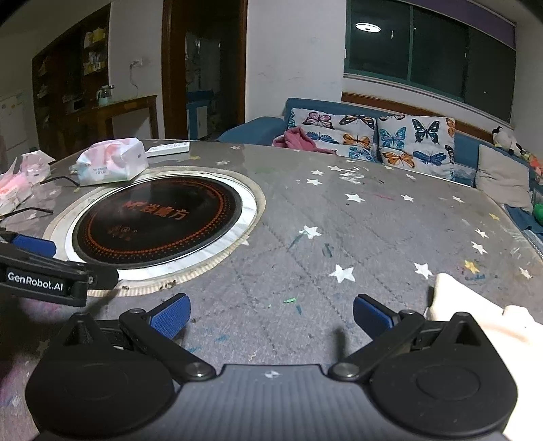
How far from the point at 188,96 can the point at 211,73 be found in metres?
0.927

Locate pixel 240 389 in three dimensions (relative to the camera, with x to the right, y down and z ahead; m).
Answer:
(-0.007, 0.035, 0.050)

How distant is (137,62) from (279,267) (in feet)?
8.963

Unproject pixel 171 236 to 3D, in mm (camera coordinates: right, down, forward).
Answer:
(-109, 2, 261)

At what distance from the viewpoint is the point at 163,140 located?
63.4cm

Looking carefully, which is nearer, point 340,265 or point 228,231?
point 340,265

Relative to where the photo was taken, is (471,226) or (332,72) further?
(332,72)

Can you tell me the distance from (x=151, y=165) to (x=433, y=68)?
9.122 feet

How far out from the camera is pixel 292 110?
167.6cm

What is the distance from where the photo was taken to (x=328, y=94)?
169.8cm

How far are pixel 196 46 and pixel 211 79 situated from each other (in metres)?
0.620

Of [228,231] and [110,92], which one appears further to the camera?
[110,92]

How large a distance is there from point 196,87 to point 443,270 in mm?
4000

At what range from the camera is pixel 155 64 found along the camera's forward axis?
1.822 metres

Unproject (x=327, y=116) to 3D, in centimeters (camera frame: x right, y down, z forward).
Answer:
(38.8, -82.5, 159.0)

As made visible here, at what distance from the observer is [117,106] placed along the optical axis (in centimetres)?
160.8

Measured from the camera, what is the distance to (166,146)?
0.512 m

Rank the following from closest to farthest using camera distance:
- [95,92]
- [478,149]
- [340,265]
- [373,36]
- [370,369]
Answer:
1. [370,369]
2. [340,265]
3. [478,149]
4. [373,36]
5. [95,92]

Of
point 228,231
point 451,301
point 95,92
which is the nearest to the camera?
point 451,301

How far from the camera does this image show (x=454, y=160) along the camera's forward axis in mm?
1468

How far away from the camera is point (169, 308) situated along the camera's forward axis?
0.340 ft

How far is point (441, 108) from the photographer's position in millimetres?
1752

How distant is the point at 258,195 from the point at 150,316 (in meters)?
0.266
